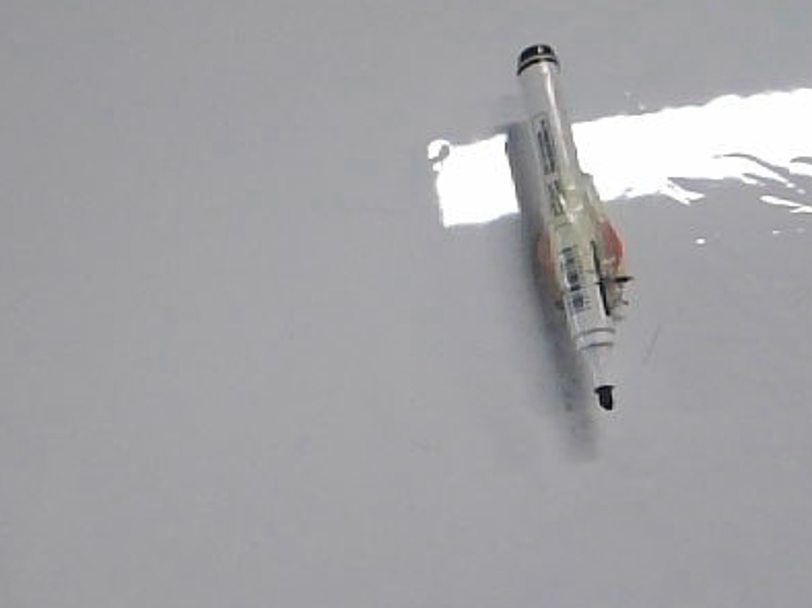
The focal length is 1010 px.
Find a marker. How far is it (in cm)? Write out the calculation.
Position in the image: (580, 254)
Edges: (538, 238), (606, 216)
Size in the image = √((606 − 538)² + (238 − 216)²) = 71 px
Actual size ≈ 2.4 cm
Depth = focal length × actual size ÷ size in the image = 1010 × 2.4 ÷ 71 = 34.1 cm
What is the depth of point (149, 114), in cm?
39.1
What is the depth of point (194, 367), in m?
0.356
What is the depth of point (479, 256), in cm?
36.8
